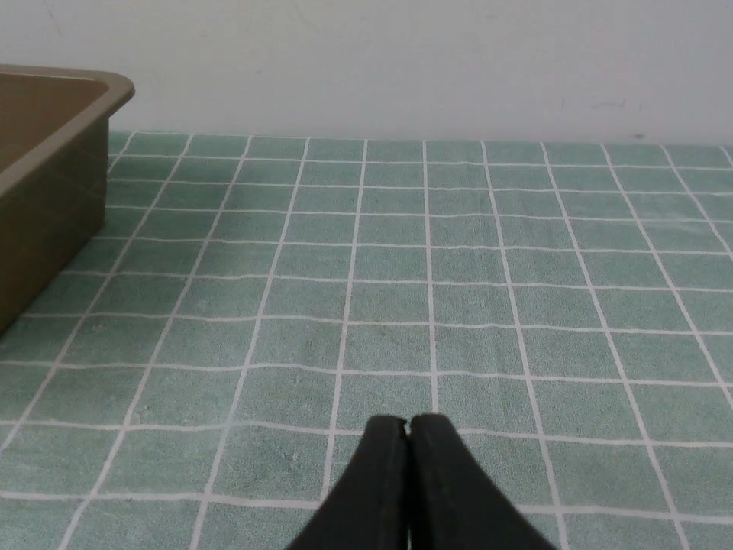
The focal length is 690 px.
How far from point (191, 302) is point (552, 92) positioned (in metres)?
0.33

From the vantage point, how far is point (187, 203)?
49.7 centimetres

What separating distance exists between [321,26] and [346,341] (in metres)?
0.28

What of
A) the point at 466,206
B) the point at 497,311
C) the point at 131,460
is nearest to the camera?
the point at 131,460

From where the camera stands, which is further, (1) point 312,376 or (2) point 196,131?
(2) point 196,131

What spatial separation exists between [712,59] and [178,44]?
0.41 meters

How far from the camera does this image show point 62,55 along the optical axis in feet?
1.85

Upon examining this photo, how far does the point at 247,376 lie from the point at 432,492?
27.2 cm

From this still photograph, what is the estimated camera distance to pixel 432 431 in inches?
4.20

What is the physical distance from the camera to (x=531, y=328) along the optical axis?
375 millimetres

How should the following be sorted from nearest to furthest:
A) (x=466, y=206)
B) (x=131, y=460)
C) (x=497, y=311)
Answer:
(x=131, y=460) → (x=497, y=311) → (x=466, y=206)

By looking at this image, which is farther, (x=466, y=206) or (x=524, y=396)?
(x=466, y=206)

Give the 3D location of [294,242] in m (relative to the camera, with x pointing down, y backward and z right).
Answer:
(-0.021, -0.454, -0.047)

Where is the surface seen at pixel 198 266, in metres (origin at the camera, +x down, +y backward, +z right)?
(-0.005, -0.433, -0.104)

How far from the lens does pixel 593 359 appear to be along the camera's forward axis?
13.92 inches

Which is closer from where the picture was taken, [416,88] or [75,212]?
[75,212]

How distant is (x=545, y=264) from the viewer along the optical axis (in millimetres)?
424

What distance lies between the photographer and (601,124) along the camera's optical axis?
0.56 meters

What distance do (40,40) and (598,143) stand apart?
44.8 centimetres

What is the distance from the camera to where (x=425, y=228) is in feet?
1.52

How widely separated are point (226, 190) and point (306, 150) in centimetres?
8.4

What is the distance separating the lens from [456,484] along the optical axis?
90 mm

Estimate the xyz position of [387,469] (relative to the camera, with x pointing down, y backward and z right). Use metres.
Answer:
(0.027, -0.094, 0.003)
